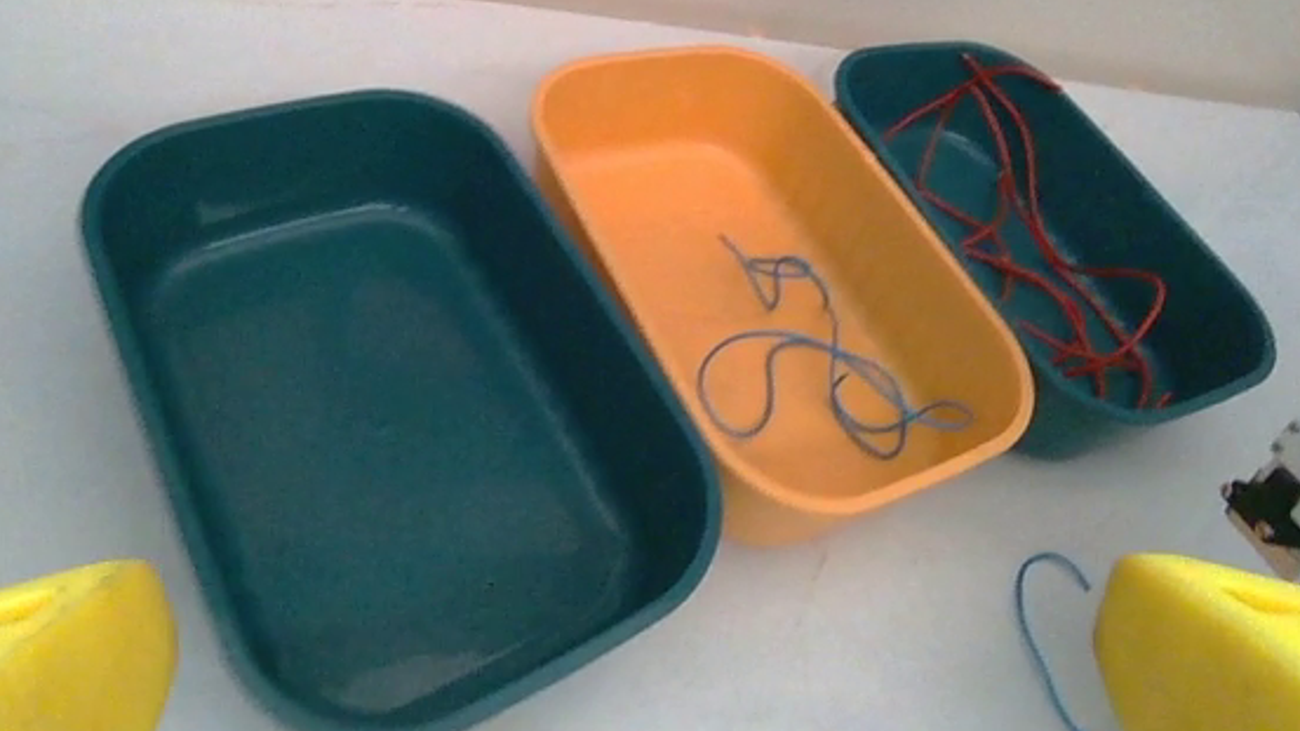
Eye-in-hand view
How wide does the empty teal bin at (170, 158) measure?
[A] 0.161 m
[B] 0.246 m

A

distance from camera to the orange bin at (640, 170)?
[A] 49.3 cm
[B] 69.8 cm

A

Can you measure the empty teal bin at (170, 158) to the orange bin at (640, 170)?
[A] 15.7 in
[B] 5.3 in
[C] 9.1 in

C

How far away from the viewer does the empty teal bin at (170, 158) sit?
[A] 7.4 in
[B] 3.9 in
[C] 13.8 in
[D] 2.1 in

C

